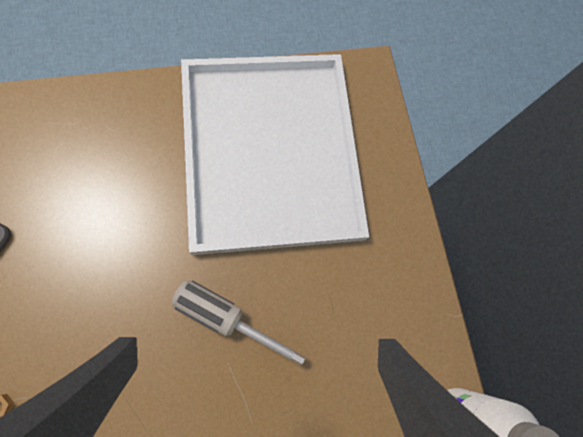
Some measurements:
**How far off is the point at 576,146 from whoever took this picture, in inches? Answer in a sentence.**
The point at 576,146 sits 23.6 inches from the camera.

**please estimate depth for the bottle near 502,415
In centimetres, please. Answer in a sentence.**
The estimated depth of the bottle near 502,415 from the camera is 27.2 centimetres.

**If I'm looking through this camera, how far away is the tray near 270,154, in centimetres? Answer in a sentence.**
Seen from the camera, the tray near 270,154 lies at a depth of 39.0 centimetres.

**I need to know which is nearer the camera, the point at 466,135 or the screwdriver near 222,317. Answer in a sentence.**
When the point at 466,135 and the screwdriver near 222,317 are compared by distance to the camera, the closer is the screwdriver near 222,317.

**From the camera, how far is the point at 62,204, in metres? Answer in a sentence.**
The camera is separated from the point at 62,204 by 0.363 metres.

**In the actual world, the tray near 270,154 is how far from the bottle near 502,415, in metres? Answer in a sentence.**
The segment joining the tray near 270,154 and the bottle near 502,415 has a length of 0.276 metres.

